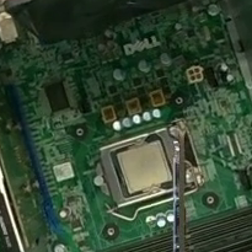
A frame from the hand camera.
From where this photo was taken, how far away is the processor near x=138, y=170 (inches)?
Answer: 13.6 inches
Next, the distance between point x=224, y=7 and the processor near x=138, y=170. Use inches.
Answer: 5.2 inches
If I'm looking through this camera, how far away is point x=79, y=91 (inches)?
Answer: 13.9 inches
camera distance: point x=218, y=141 less than point x=19, y=174?
Answer: no
How far does the camera sit from point x=218, y=218 (inches)?
Answer: 13.5 inches
